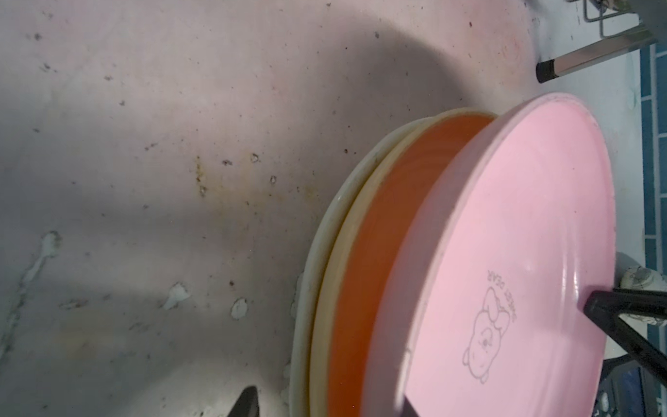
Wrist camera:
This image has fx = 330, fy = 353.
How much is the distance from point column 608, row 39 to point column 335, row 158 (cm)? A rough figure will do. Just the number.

25

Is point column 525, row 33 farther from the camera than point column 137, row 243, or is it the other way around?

point column 525, row 33

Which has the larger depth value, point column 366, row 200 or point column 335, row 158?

point column 335, row 158

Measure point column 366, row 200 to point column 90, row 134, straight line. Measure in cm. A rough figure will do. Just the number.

9

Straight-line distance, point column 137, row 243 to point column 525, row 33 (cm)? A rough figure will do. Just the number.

32

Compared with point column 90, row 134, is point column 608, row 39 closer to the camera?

nope

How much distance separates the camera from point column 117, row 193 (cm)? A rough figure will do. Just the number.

10

